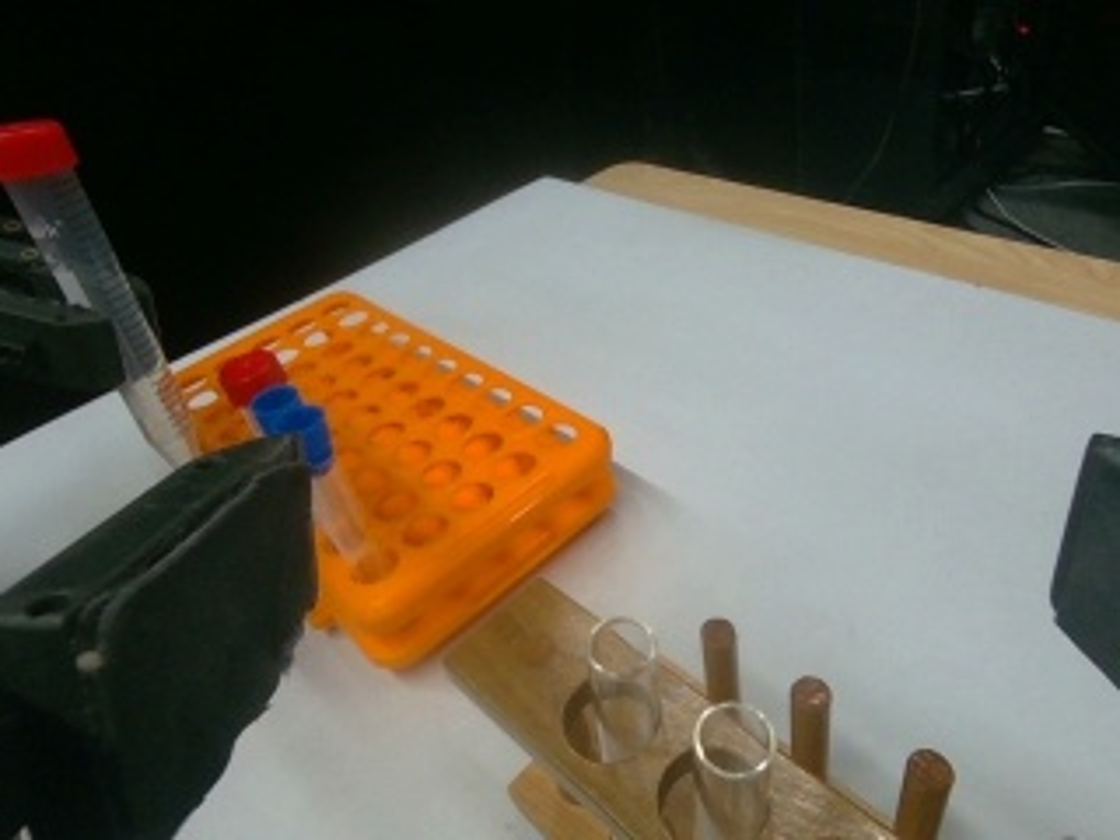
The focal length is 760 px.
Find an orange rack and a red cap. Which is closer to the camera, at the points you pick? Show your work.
Orange rack: pixel (474, 463), depth ~ 31.3 cm
Red cap: pixel (19, 148), depth ~ 19.2 cm
Comparison: 19.2 < 31.3
Answer: red cap
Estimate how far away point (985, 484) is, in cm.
31.9
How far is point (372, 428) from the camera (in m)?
0.347
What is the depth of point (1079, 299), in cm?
44.1
